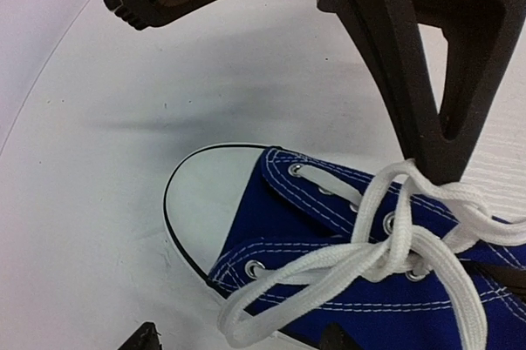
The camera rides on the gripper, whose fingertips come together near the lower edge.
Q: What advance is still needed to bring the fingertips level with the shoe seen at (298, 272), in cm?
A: 2.7 centimetres.
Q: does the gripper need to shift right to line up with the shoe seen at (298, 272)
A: Yes.
